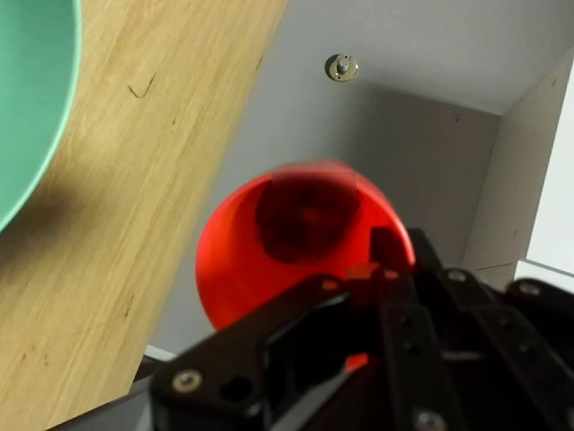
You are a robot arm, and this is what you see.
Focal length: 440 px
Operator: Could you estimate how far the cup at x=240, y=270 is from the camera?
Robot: Approximately 195 mm.
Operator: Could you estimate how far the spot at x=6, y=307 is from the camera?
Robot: Approximately 289 mm.
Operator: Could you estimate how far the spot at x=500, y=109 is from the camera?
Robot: Approximately 959 mm.
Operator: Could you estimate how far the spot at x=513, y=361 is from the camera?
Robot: Approximately 83 mm.
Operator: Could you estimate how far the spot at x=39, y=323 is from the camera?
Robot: Approximately 328 mm.
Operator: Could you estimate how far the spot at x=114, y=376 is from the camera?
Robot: Approximately 493 mm.
